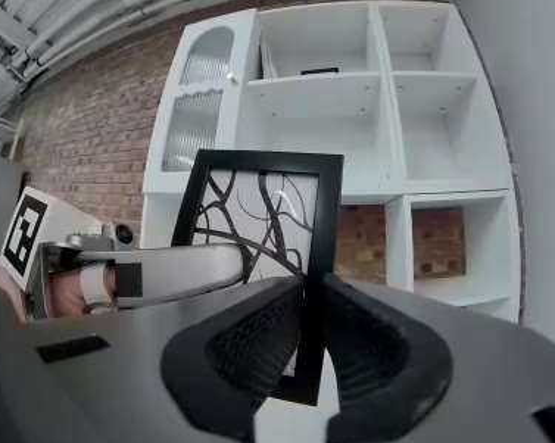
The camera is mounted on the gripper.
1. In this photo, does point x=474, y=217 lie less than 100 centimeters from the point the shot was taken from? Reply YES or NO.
YES
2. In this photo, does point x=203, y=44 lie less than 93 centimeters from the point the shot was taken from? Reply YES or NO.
YES
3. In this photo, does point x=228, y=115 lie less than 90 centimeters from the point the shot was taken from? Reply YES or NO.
YES
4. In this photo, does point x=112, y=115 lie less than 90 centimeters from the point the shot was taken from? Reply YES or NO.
NO
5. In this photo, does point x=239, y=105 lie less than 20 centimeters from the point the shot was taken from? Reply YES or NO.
NO
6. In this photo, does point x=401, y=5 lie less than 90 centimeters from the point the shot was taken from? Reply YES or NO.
YES
